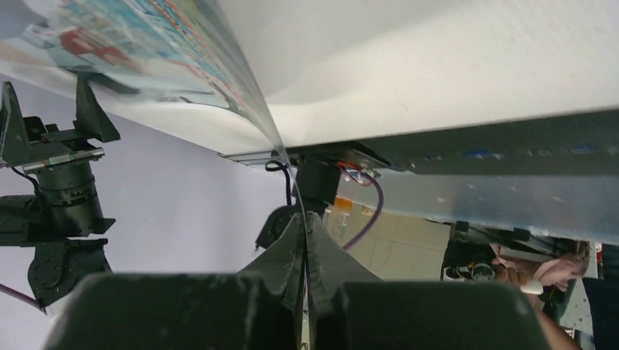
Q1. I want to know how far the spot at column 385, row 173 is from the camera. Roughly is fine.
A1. Estimated at 47 centimeters.

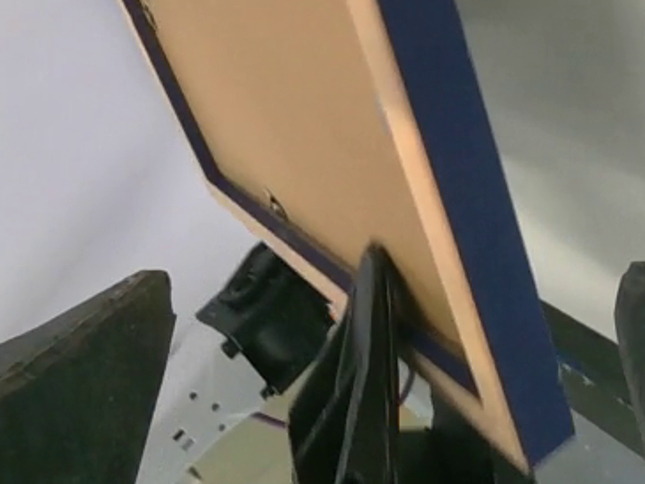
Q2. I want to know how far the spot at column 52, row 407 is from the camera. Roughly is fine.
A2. Estimated at 10 centimeters.

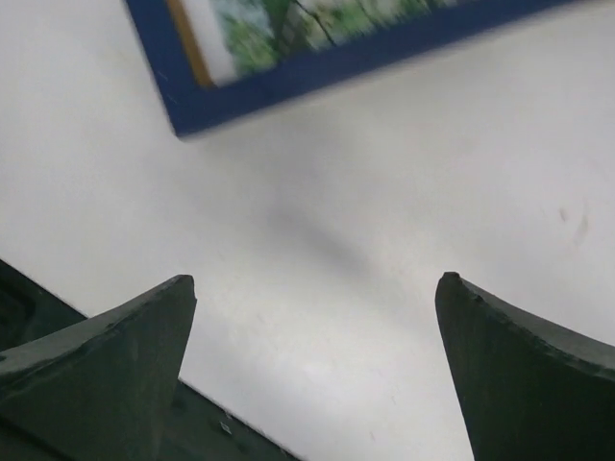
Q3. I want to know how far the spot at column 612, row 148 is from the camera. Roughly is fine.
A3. Estimated at 25 centimeters.

